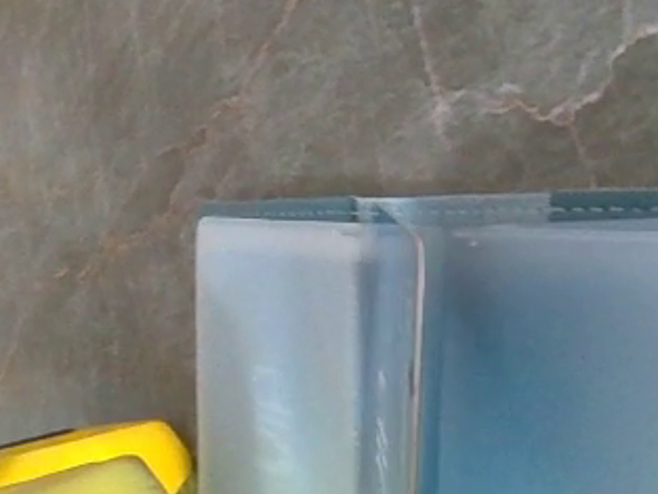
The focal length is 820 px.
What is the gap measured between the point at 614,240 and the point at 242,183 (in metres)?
0.106

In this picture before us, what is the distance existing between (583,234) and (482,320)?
2.1 centimetres

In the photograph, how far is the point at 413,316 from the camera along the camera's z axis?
0.125 m

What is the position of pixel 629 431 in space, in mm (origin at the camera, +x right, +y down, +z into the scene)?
(36, 22, 94)

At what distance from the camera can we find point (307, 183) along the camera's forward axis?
0.547 feet

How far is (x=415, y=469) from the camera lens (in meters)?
0.119

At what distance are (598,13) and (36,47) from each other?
252mm

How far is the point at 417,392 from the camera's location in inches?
4.76

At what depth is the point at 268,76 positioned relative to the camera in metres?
0.180

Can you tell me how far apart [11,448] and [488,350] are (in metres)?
0.152

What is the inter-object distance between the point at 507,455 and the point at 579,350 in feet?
0.065

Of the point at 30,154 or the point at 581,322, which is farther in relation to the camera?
the point at 30,154

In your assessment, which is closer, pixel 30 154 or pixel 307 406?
pixel 307 406

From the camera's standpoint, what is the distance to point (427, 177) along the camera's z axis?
5.39 inches

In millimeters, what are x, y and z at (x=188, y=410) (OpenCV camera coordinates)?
(-35, 42, 211)

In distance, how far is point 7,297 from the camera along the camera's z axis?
1.135 feet

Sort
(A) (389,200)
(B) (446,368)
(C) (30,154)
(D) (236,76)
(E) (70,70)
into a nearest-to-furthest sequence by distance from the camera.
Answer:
1. (B) (446,368)
2. (A) (389,200)
3. (D) (236,76)
4. (E) (70,70)
5. (C) (30,154)

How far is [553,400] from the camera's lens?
0.341 ft

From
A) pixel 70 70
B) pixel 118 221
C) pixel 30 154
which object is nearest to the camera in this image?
pixel 118 221

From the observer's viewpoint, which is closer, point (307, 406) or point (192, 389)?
point (307, 406)

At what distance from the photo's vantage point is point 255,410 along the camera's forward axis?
15.9cm

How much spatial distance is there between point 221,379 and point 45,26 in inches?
7.44

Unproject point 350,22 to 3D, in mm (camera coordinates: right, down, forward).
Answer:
(4, -42, 156)
